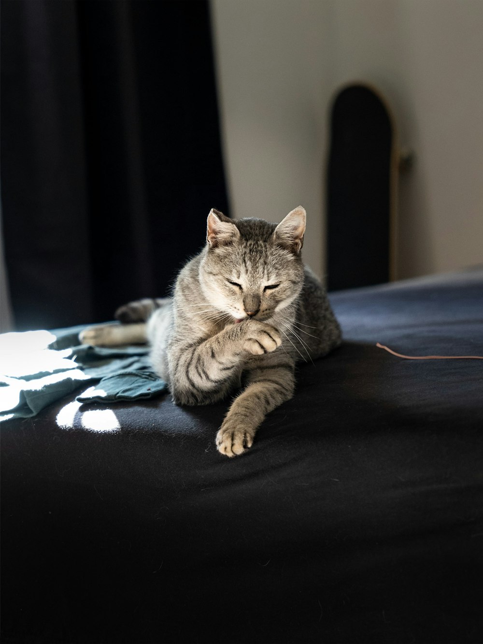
range to the spot at pixel 263,43 - 80.4 inches
nearest to cam (the spot at pixel 216,462|the grey tabby cat @ 234,322) - the spot at pixel 216,462
Euclidean the spot at pixel 96,336–the skateboard @ 362,188 - 49.8 inches
estimated depth of the skateboard - 86.6 inches
